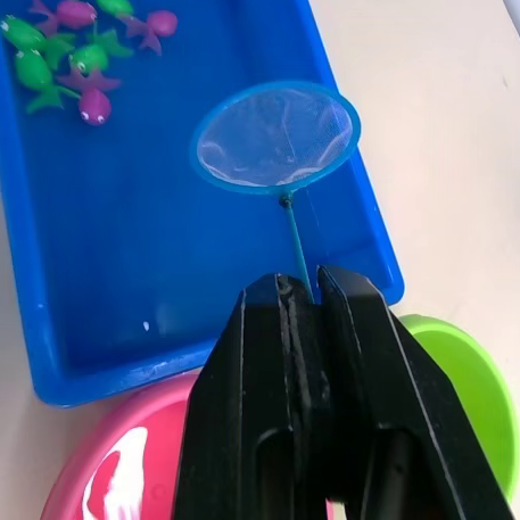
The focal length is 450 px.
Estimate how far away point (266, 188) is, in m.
0.19
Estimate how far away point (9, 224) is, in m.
0.17
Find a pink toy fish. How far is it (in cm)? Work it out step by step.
Location: (159, 24)
Edge pixels: (127, 36), (174, 31)
Size in pixels = √((174 - 127)² + (36 - 31)²) = 47 px
Actual size ≈ 2.9 cm
Depth = focal length · actual size / size in pixels = 450 · 2.9 / 47 = 27.8 cm
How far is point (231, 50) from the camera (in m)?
0.32
